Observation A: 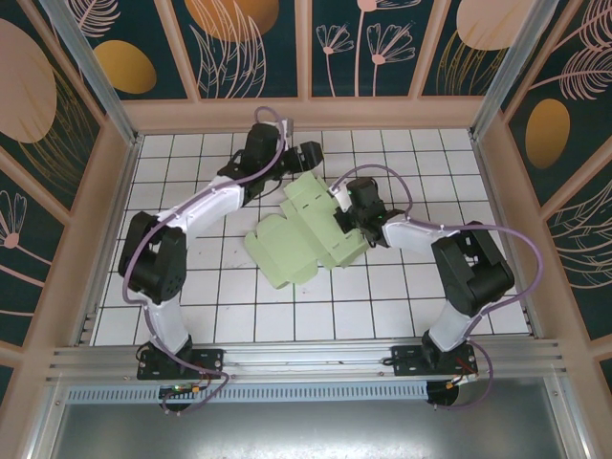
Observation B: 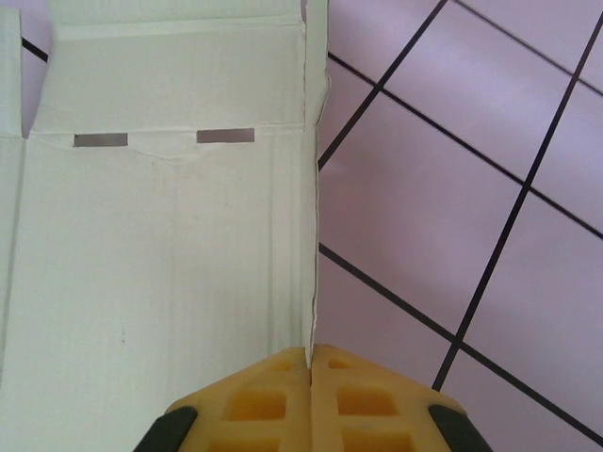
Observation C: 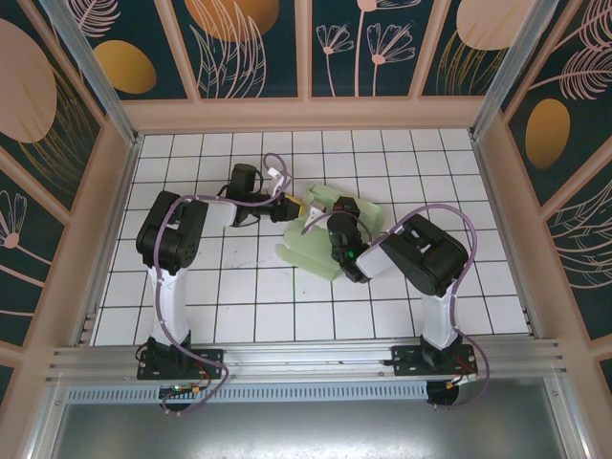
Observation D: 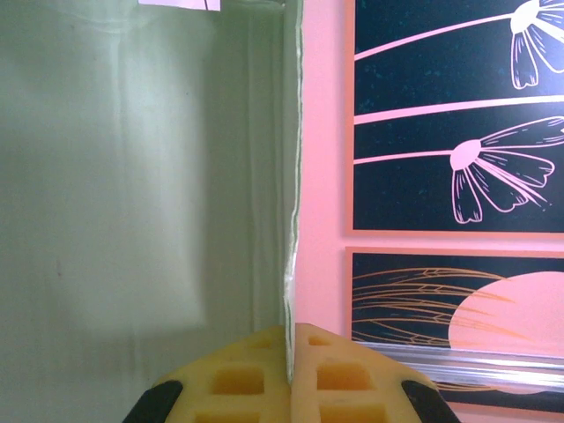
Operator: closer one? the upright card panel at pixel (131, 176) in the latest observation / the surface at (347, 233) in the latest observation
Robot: The upright card panel at pixel (131, 176) in the latest observation.
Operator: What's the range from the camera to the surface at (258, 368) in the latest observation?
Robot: Approximately 0.071 meters.
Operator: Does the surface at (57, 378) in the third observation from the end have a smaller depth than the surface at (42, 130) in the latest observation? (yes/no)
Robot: No.
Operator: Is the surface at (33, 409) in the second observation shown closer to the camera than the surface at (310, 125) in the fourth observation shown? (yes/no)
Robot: Yes.
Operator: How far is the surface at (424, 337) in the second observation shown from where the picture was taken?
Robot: Approximately 0.168 meters.
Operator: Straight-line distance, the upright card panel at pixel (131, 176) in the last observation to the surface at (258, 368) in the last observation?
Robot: Approximately 0.059 meters.
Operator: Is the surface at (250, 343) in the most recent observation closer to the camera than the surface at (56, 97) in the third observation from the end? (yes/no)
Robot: Yes.
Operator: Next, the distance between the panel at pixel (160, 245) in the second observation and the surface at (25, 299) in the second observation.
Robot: Approximately 0.048 meters.
